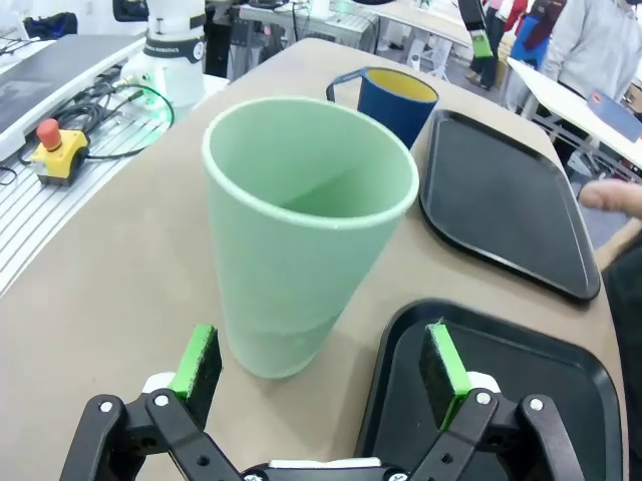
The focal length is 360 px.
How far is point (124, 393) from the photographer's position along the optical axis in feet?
0.66

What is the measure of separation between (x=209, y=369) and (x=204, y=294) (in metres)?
0.15

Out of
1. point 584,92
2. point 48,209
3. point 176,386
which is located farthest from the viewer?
point 584,92

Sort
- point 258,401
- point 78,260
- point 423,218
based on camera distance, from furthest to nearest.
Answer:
point 423,218 → point 78,260 → point 258,401

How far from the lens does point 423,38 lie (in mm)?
1366

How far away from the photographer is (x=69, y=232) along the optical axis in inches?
10.72

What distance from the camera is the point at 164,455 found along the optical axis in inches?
7.19

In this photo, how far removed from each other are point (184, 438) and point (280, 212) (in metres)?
0.07

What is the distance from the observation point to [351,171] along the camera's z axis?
0.606 ft

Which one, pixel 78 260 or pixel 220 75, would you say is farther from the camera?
pixel 220 75

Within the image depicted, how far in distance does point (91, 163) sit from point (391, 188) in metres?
0.57

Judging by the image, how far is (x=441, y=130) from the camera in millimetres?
535

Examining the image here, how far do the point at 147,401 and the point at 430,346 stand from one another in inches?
3.93

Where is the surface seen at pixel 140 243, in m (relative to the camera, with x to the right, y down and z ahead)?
(-0.155, -0.006, 0.283)

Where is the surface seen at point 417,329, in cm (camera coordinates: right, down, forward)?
(7.7, 6.4, 28.1)

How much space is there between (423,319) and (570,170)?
214.5 centimetres

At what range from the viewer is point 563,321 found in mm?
325

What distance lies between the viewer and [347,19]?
149.7cm

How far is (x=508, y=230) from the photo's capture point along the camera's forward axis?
1.305 feet

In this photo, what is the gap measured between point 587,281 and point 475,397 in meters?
0.41

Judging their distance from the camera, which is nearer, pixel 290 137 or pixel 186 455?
pixel 186 455

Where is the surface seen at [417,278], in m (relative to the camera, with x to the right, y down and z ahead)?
(0.087, 0.026, 0.323)
